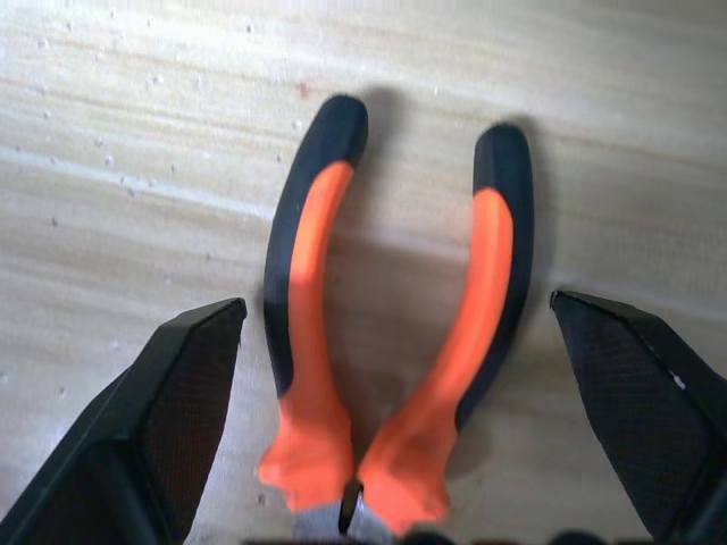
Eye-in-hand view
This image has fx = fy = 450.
Pixel <516, 51> to the pliers seen at <462, 341>, how far in centimeters? Leave out the unit. Answer: 7.4
depth of the pliers seen at <462, 341>
In centimeters, please. Leave out the unit. Answer: 9.7
Estimate the real-world distance between pixel <320, 350> and pixel <163, 400>. In centimeters, please. Leave out the unit. Answer: 4.0
How far away does pixel <211, 47> sit from the point where this was shot in centimeters? Leave out the unit. Answer: 11.5
What is the depth value of pixel <306, 368> in centimeters? Leave out the unit. Answer: 9.7
Tell me whether pixel <163, 400> is closer to the camera than pixel <516, 51>. Answer: yes
Please tell me the depth of pixel <492, 361> as seen from the camera. In centimeters, please. Leave out the unit. Answer: 9.7
